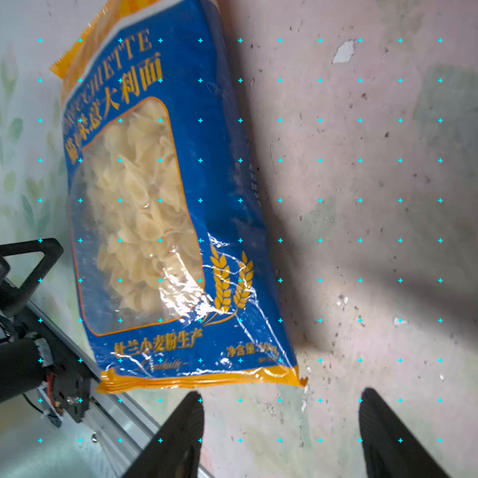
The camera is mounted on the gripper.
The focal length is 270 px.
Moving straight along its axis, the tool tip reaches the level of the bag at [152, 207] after 0.098 m.
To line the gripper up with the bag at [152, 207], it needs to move 0.074 m left.
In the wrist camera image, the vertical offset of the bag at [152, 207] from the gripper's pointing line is 0.034 m up.
